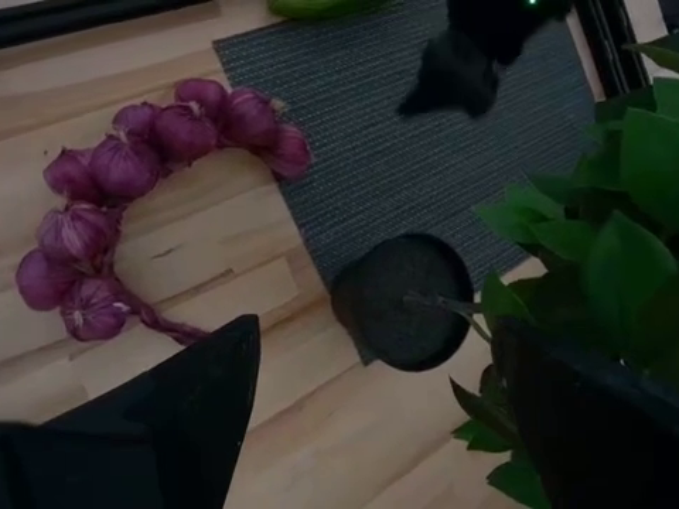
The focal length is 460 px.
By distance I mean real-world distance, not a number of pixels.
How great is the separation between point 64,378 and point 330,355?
0.236 metres

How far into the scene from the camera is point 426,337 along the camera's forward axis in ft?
1.351

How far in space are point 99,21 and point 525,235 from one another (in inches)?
15.81

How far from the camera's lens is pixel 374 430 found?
48.3cm

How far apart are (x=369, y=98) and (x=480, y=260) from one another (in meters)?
0.229

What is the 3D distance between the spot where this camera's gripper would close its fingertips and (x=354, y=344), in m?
0.375

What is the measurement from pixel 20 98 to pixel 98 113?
2.23 inches

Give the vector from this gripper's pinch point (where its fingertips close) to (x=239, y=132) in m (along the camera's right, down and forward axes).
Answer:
(-0.093, -0.122, 0.272)

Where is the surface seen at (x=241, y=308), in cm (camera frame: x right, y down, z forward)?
(-9.2, 5.1, 43.1)

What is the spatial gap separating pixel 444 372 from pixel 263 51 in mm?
394

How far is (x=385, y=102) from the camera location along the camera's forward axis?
1.647ft

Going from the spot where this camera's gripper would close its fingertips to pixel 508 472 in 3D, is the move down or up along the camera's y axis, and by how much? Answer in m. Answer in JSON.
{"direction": "down", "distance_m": 0.062}

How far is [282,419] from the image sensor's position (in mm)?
443

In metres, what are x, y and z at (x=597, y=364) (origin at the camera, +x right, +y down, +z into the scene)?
(0.045, 0.019, 0.078)

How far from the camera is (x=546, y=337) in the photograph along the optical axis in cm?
9.1

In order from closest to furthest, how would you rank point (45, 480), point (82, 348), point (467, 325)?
1. point (45, 480)
2. point (82, 348)
3. point (467, 325)

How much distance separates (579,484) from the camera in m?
0.074

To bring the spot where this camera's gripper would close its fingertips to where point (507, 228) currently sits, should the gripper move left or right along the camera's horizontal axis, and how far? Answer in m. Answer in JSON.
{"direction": "right", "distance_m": 0.056}

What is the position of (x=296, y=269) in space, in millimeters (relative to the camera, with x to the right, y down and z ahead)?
(-43, 15, 455)

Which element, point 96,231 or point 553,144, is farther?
point 553,144

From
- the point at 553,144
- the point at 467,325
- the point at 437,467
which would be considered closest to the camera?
the point at 467,325

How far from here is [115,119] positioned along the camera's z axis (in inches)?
14.20

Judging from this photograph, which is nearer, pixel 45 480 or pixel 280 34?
pixel 45 480

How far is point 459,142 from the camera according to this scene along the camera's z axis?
0.541 m

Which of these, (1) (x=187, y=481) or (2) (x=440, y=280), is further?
(2) (x=440, y=280)

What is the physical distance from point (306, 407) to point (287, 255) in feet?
0.502

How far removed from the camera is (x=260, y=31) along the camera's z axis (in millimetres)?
449
